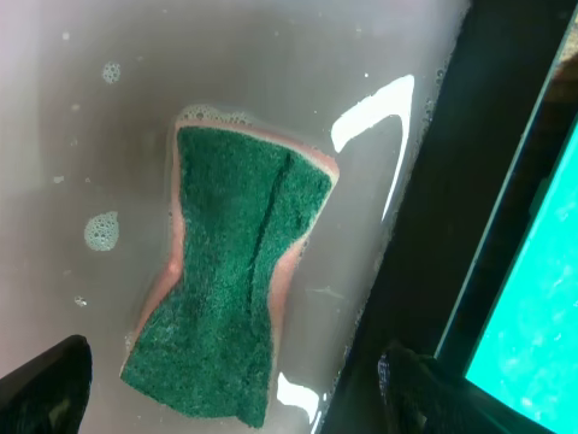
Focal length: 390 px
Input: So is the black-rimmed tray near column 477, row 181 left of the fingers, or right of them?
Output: right
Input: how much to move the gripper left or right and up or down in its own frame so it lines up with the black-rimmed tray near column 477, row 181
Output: right: 2.6 inches, up: 1.4 inches
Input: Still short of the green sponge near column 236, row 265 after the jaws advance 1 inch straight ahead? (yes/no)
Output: yes
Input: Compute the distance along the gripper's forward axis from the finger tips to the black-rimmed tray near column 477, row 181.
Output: ~1.1 inches
